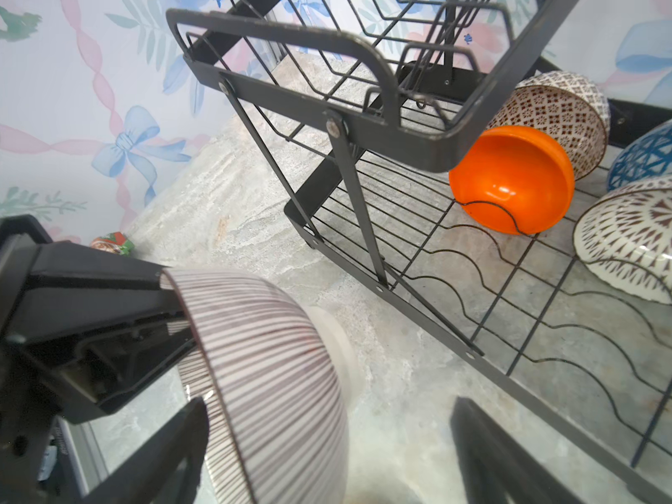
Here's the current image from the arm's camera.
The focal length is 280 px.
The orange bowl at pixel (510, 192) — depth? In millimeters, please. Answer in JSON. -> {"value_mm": 306}
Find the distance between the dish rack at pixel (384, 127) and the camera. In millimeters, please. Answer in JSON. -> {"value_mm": 110}
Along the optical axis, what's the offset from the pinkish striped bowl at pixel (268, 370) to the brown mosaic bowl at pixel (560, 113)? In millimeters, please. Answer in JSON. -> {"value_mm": 180}
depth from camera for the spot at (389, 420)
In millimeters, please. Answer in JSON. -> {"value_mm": 284}
